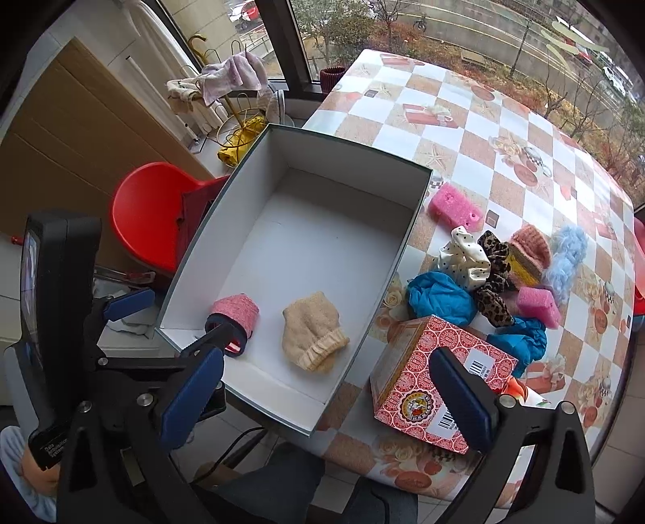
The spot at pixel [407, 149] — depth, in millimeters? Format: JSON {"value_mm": 337}
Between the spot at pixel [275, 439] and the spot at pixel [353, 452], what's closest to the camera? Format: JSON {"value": "spot at pixel [353, 452]"}
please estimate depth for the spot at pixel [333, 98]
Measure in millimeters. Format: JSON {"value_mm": 383}
